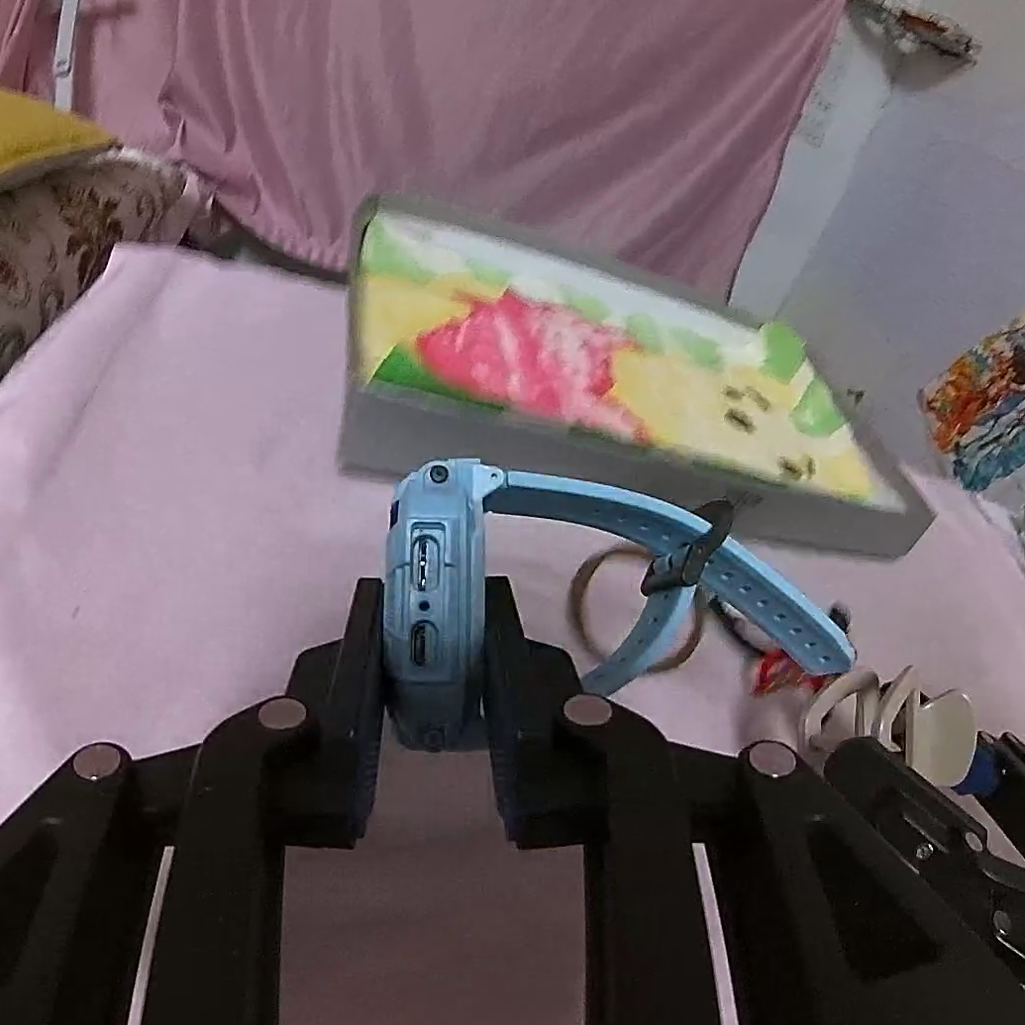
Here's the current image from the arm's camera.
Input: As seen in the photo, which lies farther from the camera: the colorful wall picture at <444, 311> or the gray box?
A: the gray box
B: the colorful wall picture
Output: B
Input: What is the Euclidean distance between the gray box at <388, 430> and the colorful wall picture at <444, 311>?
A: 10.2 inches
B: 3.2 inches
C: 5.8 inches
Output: C
